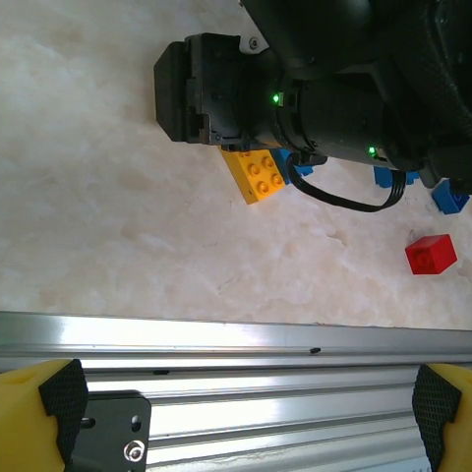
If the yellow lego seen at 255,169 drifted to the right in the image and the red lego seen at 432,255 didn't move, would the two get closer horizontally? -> Yes
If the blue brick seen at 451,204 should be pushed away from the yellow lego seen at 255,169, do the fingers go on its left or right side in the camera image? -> Left
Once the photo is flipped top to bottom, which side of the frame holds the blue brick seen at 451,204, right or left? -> Right
